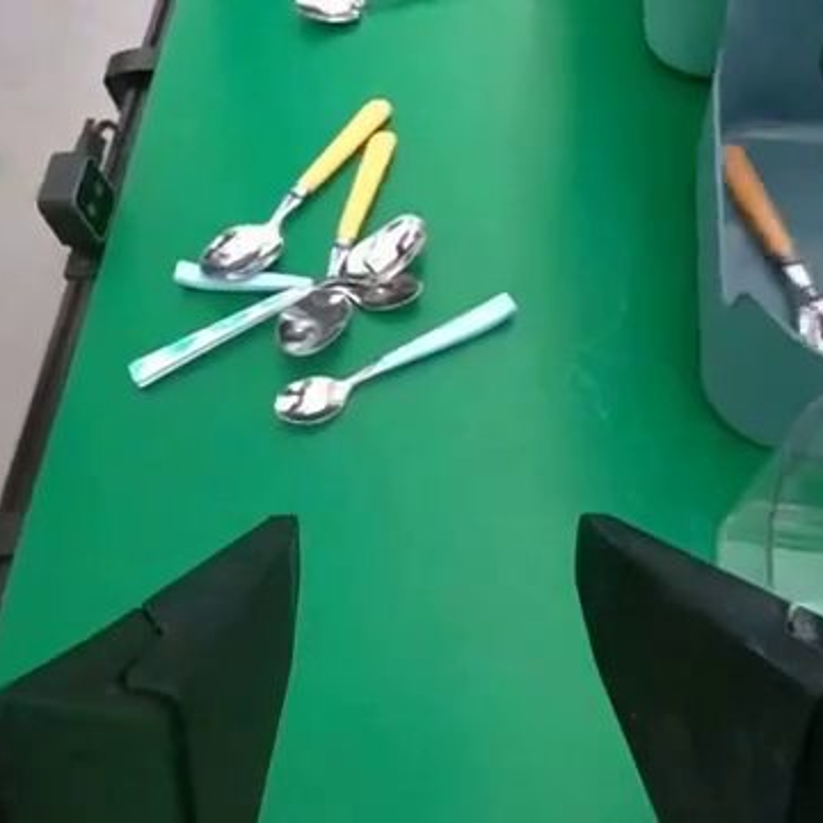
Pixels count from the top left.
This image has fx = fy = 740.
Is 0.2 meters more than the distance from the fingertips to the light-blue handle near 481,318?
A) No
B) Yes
A)

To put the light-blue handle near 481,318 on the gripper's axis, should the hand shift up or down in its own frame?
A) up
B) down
B)

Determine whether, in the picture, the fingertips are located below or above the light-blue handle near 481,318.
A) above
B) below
B)

